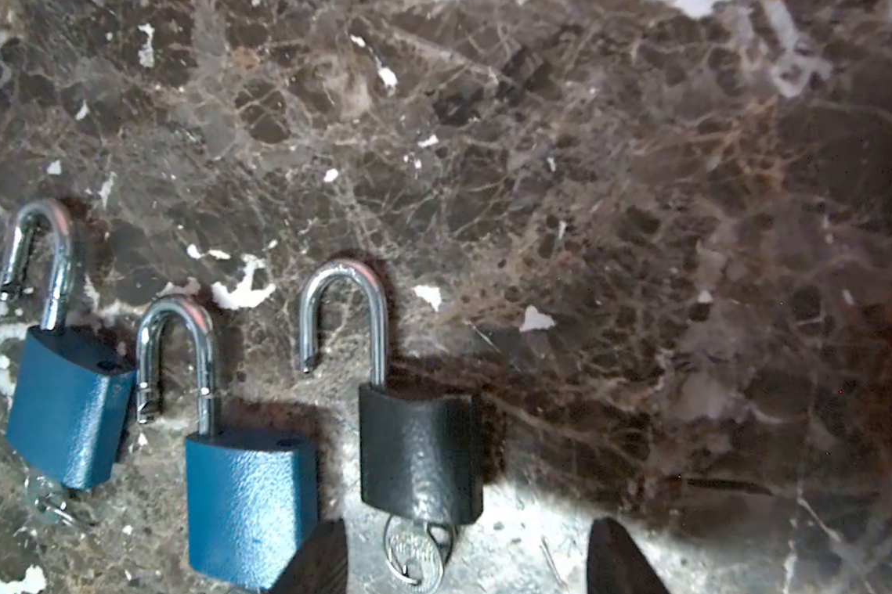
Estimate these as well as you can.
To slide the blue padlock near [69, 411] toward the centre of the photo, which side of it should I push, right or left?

left

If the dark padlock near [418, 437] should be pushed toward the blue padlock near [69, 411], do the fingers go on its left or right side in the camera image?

right

